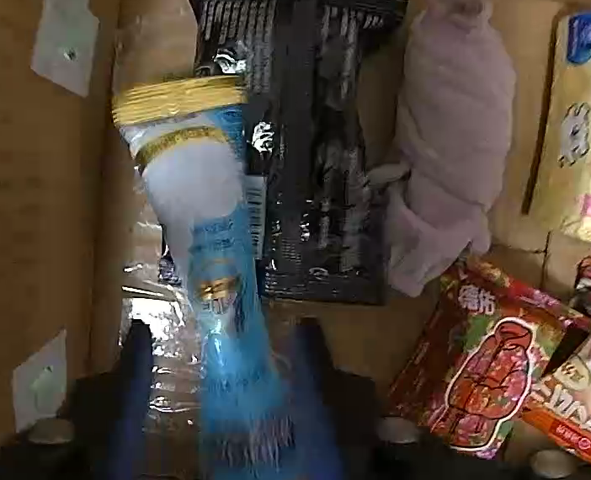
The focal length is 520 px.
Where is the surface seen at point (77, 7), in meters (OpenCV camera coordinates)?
(-0.065, -0.071, 0.135)

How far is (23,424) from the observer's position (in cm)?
13.2

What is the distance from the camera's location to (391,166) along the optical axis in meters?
0.179

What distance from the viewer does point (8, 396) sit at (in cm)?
12.2

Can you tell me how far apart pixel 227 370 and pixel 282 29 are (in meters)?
0.113

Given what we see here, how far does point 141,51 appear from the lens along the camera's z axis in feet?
0.596

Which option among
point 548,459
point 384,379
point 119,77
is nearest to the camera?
point 548,459

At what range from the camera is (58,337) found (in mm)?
158

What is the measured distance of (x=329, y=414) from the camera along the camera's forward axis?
3.32 inches

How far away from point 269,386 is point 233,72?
10.4 cm

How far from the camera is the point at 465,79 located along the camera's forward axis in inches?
6.47

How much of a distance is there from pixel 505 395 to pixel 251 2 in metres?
0.178

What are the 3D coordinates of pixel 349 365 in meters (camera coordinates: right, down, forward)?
(0.023, 0.052, 0.210)

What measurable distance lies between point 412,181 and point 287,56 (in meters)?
0.060

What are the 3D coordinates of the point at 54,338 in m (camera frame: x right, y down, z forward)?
(-0.078, 0.034, 0.154)

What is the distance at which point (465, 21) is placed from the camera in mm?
159

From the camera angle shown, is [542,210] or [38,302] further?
[542,210]

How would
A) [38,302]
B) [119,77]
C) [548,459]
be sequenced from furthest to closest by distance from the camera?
[119,77] > [38,302] > [548,459]

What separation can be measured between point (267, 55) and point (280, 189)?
4.5 centimetres

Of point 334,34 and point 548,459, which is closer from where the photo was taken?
point 548,459

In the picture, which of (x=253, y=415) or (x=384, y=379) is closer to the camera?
(x=253, y=415)

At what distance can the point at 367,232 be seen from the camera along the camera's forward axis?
17.6 centimetres

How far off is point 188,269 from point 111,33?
0.303ft
